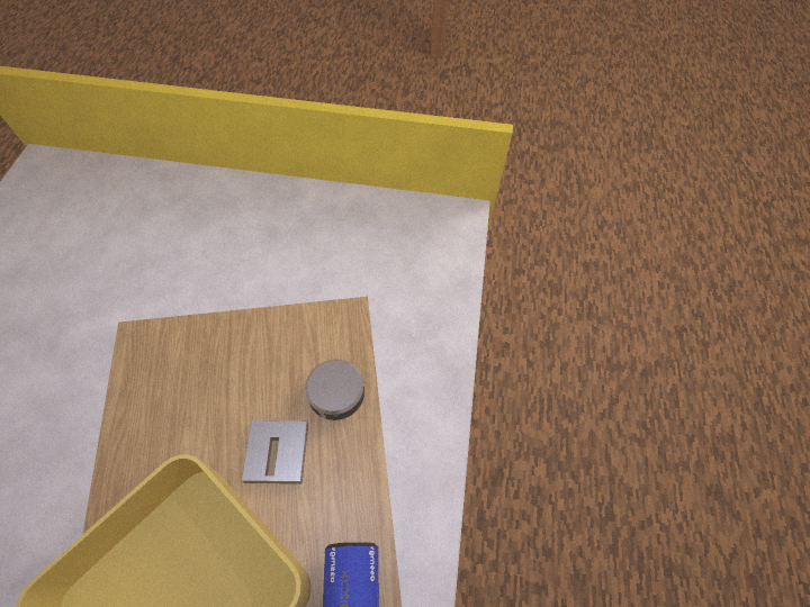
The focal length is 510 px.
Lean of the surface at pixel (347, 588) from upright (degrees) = 86
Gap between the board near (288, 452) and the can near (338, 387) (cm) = 2
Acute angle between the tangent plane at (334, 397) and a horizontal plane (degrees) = 0
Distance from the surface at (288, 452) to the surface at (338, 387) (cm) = 11
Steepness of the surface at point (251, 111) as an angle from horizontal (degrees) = 90
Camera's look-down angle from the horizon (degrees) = 60
